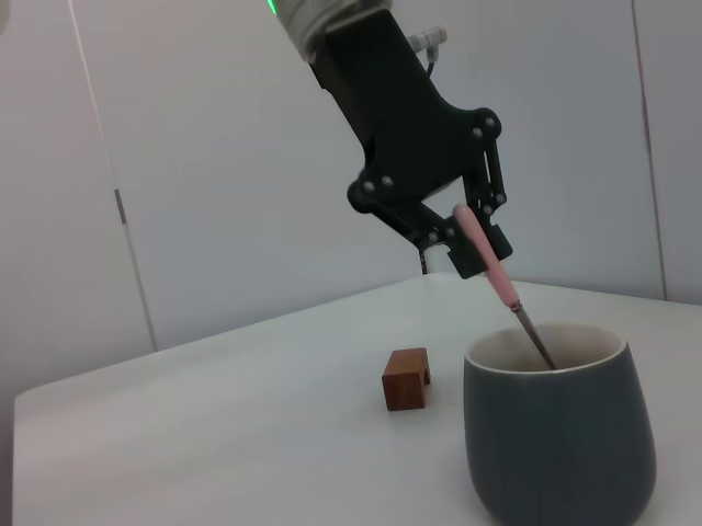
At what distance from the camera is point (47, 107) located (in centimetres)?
81.7

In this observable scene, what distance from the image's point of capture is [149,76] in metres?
0.86

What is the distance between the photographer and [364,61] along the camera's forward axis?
343mm

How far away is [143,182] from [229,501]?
546 millimetres

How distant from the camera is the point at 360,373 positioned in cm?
62.4

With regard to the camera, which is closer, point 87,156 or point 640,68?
point 640,68

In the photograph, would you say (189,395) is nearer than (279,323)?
Yes

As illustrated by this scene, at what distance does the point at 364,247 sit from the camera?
3.227 ft

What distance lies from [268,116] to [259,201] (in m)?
0.12

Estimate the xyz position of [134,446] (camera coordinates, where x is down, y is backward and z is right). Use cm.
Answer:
(14.9, -54.7, -18.3)

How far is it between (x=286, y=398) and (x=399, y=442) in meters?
0.16

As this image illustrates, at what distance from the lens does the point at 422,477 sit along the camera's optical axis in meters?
0.41

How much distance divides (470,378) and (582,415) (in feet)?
0.19

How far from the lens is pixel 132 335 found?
87.3cm

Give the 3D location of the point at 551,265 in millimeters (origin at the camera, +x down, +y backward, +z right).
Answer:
(2, -816, 236)

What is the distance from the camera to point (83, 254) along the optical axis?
2.773 feet

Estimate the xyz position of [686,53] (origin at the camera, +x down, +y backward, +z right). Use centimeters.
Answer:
(-19.1, -60.4, 29.5)

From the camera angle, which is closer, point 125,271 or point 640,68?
point 640,68

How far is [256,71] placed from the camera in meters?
0.90

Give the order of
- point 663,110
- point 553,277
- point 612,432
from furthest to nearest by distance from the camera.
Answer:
point 553,277 → point 663,110 → point 612,432

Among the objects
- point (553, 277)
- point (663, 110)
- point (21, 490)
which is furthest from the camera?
point (553, 277)

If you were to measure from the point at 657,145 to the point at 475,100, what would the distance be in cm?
25.8

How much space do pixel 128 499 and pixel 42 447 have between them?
17.6cm
